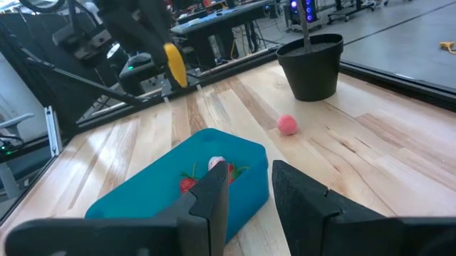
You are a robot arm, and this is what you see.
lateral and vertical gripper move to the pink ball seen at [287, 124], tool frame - 8cm to the right, 7cm down
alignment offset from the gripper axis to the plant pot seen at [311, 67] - 13cm to the right, 1cm up
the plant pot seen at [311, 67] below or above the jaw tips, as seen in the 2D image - above
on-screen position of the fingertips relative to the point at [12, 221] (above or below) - above
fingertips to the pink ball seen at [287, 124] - 28cm
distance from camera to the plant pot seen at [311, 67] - 40cm
